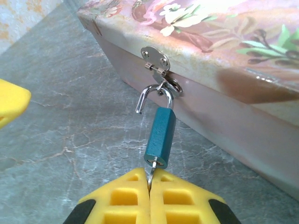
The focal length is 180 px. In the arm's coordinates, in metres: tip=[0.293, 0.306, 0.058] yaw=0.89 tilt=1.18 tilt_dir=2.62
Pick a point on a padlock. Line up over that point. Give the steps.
Padlock: at (159, 136)
Spot straight below the gripper: (174, 199)
Gap right in the picture ≈ 0.010 m (measured parallel to the ground, though from here the point appears left of the landing spot)
Gap up in the picture ≈ 0.013 m
Picture right, in the arm's axes = (cos(yaw), sin(yaw)) = (cos(0.89), sin(0.89)) = (0.629, 0.777)
Picture up, in the arm's axes = (-sin(yaw), cos(yaw)) = (-0.777, 0.629)
Move = gap right · picture right + gap up · picture up = 0.010 · (0.629, 0.777) + 0.013 · (-0.777, 0.629) = (-0.004, 0.016) m
Target = tip + move = (0.293, 0.306) + (-0.004, 0.016) = (0.289, 0.322) m
Distance to move = √((-0.004)² + 0.016²) = 0.016 m
Lined up to begin with (within 0.02 m)? 0.016 < 0.02, so yes
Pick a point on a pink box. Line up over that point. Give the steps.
Pink box: at (210, 37)
Spot straight below the gripper: (174, 199)
Gap right in the picture ≈ 0.043 m
Gap up in the picture ≈ 0.041 m
Picture right, in the arm's axes = (cos(yaw), sin(yaw)) = (cos(0.89), sin(0.89)) = (0.629, 0.777)
Picture up, in the arm's axes = (-sin(yaw), cos(yaw)) = (-0.777, 0.629)
Move = gap right · picture right + gap up · picture up = 0.043 · (0.629, 0.777) + 0.041 · (-0.777, 0.629) = (-0.005, 0.059) m
Target = tip + move = (0.293, 0.306) + (-0.005, 0.059) = (0.288, 0.365) m
Distance to move = √((-0.005)² + 0.059²) = 0.059 m
Lined up to begin with (within 0.02 m)? 0.059 ≥ 0.02, so no
